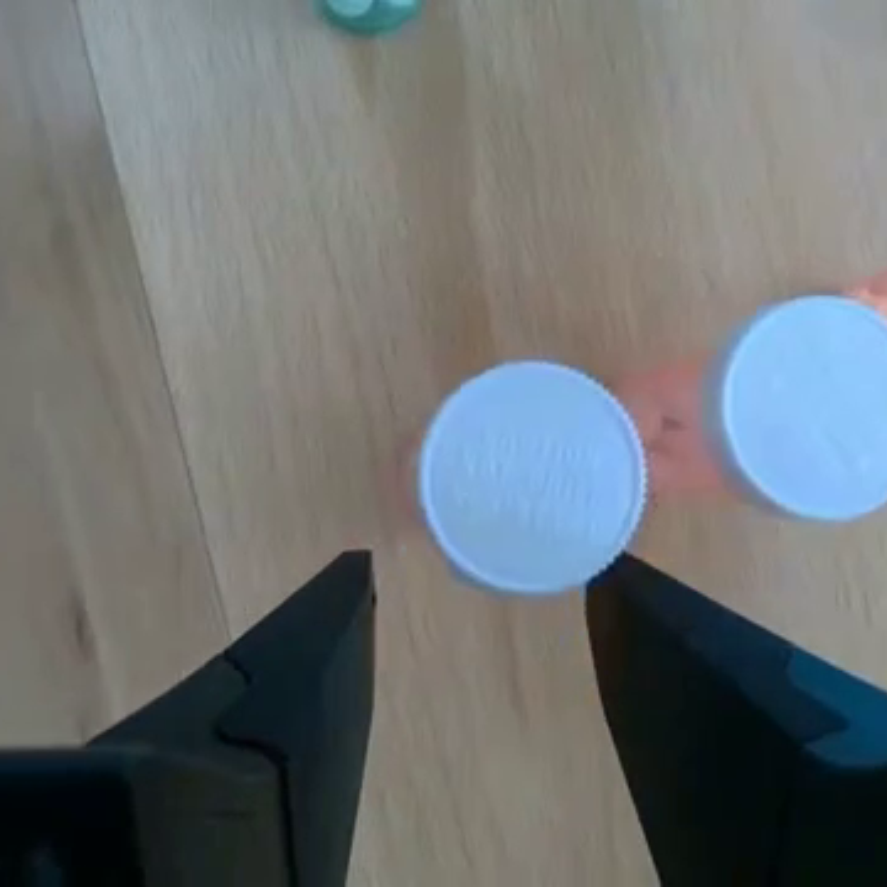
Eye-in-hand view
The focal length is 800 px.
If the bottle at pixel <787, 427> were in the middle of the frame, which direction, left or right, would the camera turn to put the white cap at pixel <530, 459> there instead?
left
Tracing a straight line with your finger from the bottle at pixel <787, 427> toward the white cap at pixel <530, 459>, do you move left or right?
left
